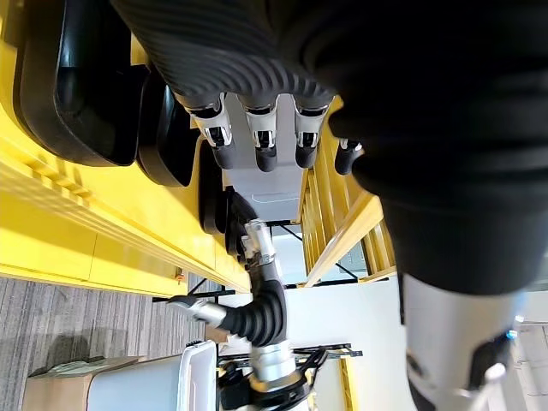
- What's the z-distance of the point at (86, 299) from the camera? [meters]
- 1.252m
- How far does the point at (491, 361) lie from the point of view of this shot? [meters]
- 0.065m
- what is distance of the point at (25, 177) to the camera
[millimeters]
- 214mm
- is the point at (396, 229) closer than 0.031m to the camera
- no
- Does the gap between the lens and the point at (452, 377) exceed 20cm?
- no
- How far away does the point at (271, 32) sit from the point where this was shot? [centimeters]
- 6.3cm
